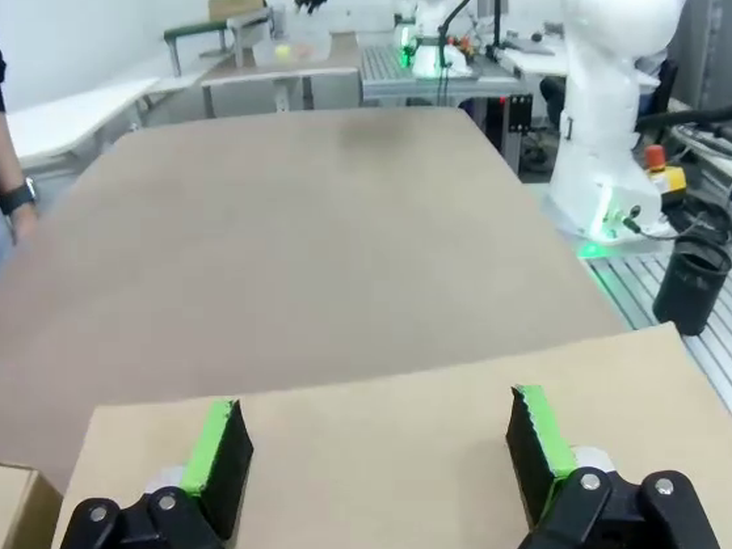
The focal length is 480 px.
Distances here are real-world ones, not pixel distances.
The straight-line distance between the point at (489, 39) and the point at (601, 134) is 159.7 cm.
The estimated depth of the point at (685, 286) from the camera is 47.8 cm.
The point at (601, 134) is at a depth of 58.0 cm.
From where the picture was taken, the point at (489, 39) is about 190.7 cm away.
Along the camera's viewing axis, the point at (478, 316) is 33.0 cm out.
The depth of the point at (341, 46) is 184.2 cm.
